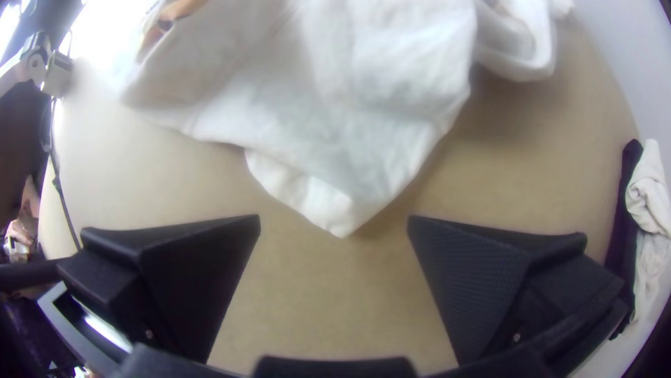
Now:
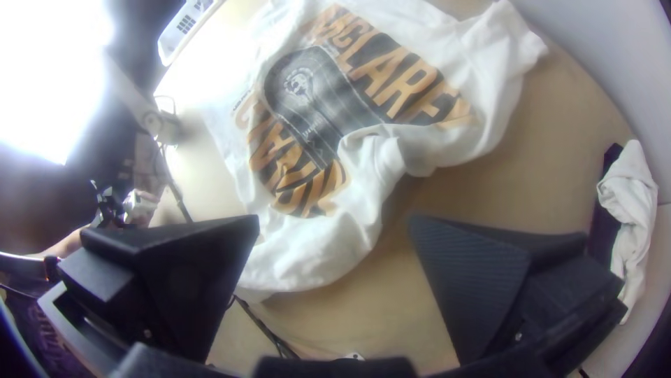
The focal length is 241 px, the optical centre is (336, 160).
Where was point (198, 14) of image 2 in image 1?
out of view
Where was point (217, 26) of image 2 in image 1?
out of view
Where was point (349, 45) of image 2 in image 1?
out of view
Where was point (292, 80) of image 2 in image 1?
out of view
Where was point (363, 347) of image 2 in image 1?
out of view
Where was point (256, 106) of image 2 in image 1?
[147, 26]
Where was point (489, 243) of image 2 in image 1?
on the gripper
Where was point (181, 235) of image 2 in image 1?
on the gripper
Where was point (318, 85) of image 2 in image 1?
out of view
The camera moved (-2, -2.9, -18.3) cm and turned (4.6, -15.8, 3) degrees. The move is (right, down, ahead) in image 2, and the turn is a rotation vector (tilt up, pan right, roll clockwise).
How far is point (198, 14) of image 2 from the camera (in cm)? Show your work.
Same point in image 1: out of view, so can't triangulate
Depth by eye ≈ 81.7 cm
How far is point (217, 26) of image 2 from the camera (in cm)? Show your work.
Same point in image 1: out of view, so can't triangulate
Depth by eye ≈ 55.5 cm
